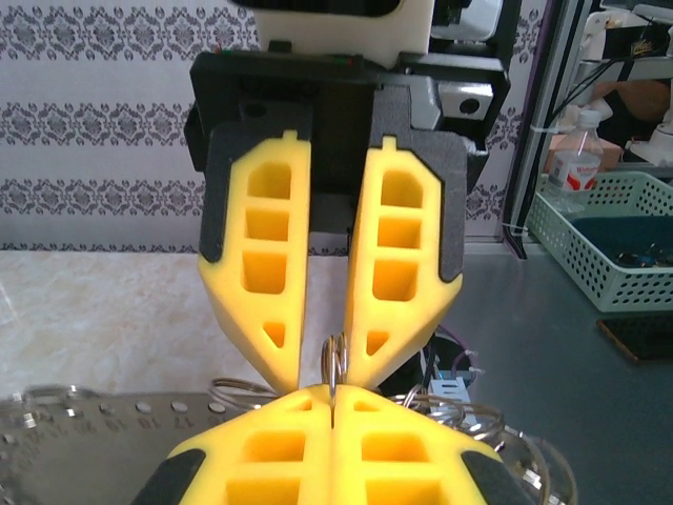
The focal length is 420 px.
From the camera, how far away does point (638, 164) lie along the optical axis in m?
0.975

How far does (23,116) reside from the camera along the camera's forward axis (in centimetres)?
67.5

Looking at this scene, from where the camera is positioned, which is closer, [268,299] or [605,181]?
[268,299]

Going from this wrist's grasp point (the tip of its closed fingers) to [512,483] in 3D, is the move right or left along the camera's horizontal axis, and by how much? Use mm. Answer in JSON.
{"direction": "right", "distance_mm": 25}

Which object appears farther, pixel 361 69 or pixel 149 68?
pixel 149 68

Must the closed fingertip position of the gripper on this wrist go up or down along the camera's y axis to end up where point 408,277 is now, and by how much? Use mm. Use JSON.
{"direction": "up", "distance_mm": 29}

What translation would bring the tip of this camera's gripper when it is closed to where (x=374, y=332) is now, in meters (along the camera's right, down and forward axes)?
(0.010, -0.016, 0.003)

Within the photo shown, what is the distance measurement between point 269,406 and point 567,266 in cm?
70.1

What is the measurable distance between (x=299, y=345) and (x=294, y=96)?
0.070 meters

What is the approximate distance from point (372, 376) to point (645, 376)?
1.835 ft

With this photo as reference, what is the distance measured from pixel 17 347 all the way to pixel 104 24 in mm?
470

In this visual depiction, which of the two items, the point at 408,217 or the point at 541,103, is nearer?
the point at 408,217

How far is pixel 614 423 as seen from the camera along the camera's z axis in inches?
17.34

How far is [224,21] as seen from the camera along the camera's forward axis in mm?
593

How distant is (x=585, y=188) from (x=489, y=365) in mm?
382

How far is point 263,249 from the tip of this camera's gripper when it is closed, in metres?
0.040

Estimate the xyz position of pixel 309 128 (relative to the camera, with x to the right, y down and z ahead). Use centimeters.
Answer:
(-0.5, -3.4, 11.1)

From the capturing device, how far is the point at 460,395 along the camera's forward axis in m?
0.474

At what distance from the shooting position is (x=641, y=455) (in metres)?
0.410

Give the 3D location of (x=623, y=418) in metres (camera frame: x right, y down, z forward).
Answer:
(0.320, 0.177, 0.445)

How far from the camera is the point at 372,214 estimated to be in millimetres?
103

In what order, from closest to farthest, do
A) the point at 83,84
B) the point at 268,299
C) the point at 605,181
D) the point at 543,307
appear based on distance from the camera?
the point at 268,299
the point at 543,307
the point at 83,84
the point at 605,181

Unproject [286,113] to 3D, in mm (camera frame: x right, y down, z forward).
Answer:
(-12, -39, 113)

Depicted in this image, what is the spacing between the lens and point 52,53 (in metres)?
0.622

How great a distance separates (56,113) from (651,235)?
39.90 inches

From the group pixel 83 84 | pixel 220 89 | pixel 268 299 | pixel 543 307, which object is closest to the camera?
pixel 268 299

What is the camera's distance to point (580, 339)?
1.795ft
